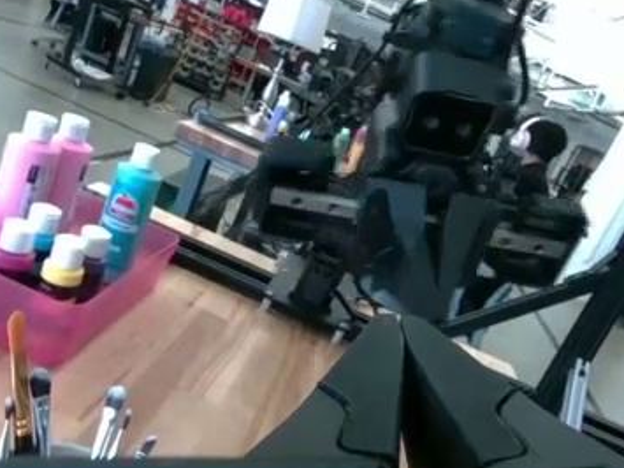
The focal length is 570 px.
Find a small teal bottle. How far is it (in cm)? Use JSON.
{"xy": [129, 203], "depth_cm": 62.5}
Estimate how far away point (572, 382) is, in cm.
76.7
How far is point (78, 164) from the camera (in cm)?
61.4
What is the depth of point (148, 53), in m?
4.901
